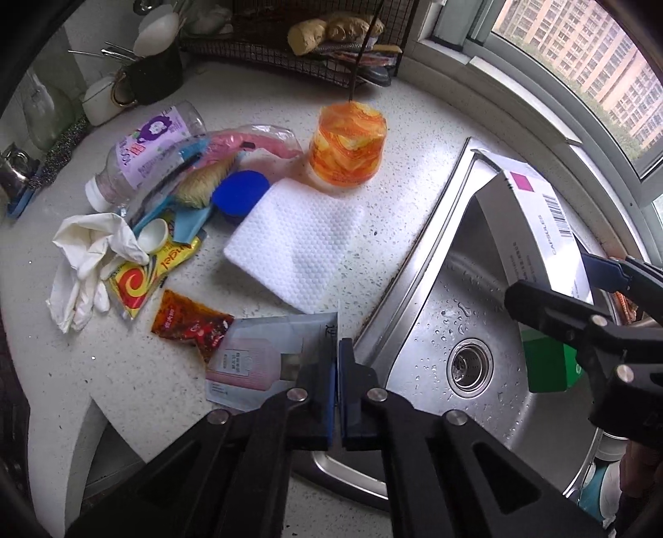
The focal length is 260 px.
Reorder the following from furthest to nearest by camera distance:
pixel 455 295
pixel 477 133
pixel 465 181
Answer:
pixel 477 133 > pixel 465 181 > pixel 455 295

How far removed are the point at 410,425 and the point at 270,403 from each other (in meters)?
0.043

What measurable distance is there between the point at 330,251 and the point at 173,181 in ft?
0.435

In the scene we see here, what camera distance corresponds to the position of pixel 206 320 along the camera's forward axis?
161 millimetres

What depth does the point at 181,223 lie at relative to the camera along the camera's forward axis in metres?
0.173

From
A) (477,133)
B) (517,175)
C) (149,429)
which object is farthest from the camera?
(477,133)

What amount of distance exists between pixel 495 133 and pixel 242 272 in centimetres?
40.7

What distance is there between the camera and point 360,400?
76 millimetres

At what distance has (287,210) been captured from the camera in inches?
7.30

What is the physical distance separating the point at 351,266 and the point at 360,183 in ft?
0.242

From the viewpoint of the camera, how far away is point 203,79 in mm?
268

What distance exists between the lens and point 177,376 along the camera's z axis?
150mm

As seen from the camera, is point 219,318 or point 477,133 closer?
point 219,318

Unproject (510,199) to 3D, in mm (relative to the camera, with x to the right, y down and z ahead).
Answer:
(89, -39, 101)

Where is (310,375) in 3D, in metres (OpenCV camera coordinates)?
(-0.009, 0.038, 0.091)

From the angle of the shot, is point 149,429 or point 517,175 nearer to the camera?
point 517,175

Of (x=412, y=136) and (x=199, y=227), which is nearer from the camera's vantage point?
(x=199, y=227)

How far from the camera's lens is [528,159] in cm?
28.3

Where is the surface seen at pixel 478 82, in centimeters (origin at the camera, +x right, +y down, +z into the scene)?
(21.3, -28.6, 24.4)

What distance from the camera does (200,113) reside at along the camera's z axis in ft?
0.782

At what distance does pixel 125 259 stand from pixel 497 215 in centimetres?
26.4

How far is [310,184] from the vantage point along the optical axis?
213 millimetres

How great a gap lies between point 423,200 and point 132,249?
256mm
